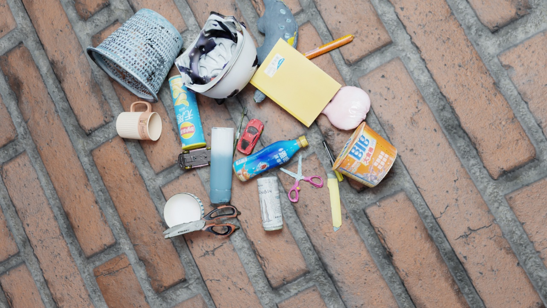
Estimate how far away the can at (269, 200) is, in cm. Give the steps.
Opposite edges: (267, 176), (274, 230)
Real span parallel to the image plane ~ 15.2 cm
Span in pixels = sqrt((274 - 267)**2 + (230 - 176)**2) = 54 px
Focal length ~ 390 px
Depth = focal length * real span / span in pixels = 390 * 15.2 / 54 = 109.8 cm
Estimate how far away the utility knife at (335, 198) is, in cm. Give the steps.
Opposite edges: (330, 173), (336, 230)
Real span parallel to the image plane ~ 16.0 cm
Span in pixels = sqrt((336 - 330)**2 + (230 - 173)**2) = 57 px
Depth = focal length * real span / span in pixels = 390 * 16.0 / 57 = 109.5 cm
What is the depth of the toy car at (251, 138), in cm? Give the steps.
Opposite edges: (258, 119), (242, 153)
Real span parallel to the image plane ~ 10.7 cm
Span in pixels = sqrt((258 - 242)**2 + (153 - 119)**2) = 38 px
Depth = focal length * real span / span in pixels = 390 * 10.7 / 38 = 109.8 cm
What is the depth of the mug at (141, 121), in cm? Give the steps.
Opposite edges: (116, 122), (161, 122)
Real span parallel to the image plane ~ 13.6 cm
Span in pixels = 161 - 116 = 45 px
Depth = focal length * real span / span in pixels = 390 * 13.6 / 45 = 117.9 cm
